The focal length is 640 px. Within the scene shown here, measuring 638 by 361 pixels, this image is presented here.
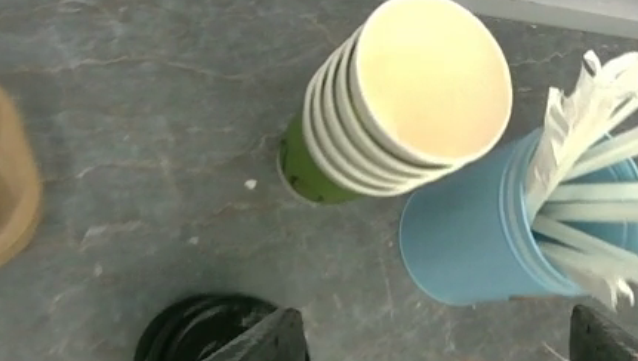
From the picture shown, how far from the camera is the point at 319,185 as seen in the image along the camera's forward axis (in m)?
0.407

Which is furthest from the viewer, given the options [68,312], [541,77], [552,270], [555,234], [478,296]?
[541,77]

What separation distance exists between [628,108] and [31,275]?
36.8cm

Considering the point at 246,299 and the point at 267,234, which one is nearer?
the point at 246,299

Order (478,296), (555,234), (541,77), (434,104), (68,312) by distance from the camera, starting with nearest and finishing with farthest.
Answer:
(434,104) → (555,234) → (68,312) → (478,296) → (541,77)

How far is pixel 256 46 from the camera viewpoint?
1.603 ft

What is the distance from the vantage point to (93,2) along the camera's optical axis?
1.504 feet

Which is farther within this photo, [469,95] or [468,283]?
[468,283]

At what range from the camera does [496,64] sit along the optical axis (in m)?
0.336

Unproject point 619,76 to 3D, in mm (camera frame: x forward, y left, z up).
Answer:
(331, -163, 58)

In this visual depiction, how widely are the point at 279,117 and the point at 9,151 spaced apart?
0.605 ft

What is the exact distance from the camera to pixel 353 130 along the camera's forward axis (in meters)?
0.326

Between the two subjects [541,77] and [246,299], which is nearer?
[246,299]

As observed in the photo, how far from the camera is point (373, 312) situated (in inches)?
18.60

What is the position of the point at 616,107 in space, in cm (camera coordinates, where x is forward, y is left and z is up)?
(33.8, -16.5, 4.2)

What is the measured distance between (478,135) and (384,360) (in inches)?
8.49

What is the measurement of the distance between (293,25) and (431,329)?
25.2 cm

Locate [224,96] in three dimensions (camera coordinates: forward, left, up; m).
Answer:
(0.472, 0.063, 0.057)

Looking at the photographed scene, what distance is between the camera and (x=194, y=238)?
44.4 centimetres

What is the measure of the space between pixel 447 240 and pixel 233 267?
14.6 cm

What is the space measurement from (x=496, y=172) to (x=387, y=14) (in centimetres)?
12.3

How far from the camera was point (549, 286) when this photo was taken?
1.192 ft

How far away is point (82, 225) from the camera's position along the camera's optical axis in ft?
1.392
